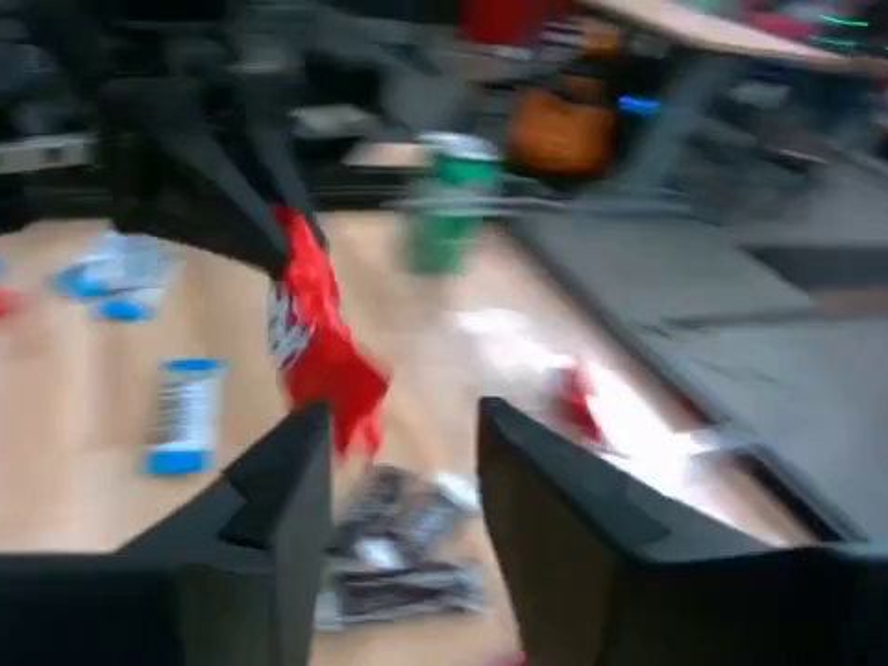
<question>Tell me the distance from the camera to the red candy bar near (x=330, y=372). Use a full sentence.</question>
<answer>The depth of the red candy bar near (x=330, y=372) is 16.4 cm.</answer>
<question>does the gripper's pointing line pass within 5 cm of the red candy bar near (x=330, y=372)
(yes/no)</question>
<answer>yes</answer>
